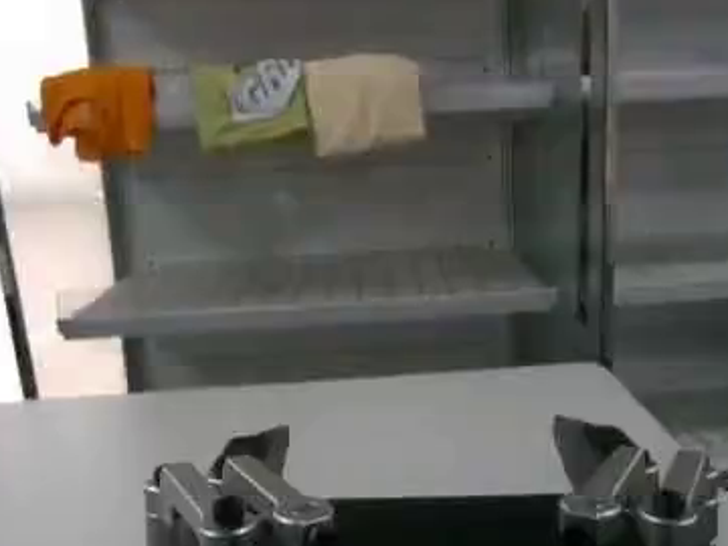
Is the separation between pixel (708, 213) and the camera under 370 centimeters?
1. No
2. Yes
2.
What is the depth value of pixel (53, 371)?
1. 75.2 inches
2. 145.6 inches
1.
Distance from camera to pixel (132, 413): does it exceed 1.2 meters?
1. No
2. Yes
1.
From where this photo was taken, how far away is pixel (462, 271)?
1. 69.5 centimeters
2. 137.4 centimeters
2.
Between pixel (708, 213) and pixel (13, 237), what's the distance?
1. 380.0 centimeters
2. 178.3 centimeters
2.
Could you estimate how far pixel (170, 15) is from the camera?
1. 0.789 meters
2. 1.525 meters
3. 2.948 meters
2.
